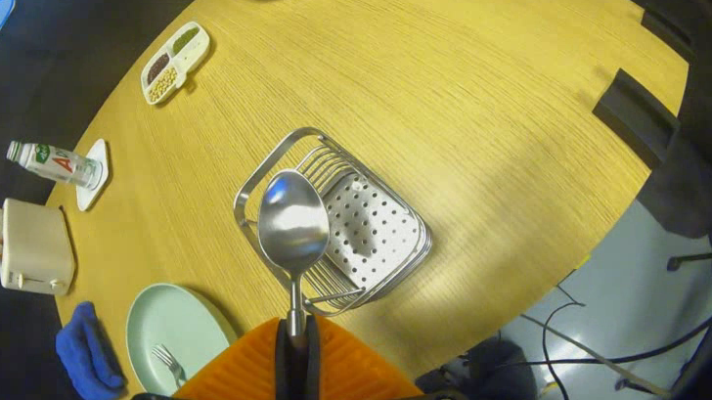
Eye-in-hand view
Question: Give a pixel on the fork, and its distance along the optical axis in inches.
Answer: [170, 364], 10.8 inches

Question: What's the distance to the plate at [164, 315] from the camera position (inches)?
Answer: That's 11.4 inches.

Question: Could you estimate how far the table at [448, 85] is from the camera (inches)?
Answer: Somewhere near 9.3 inches.

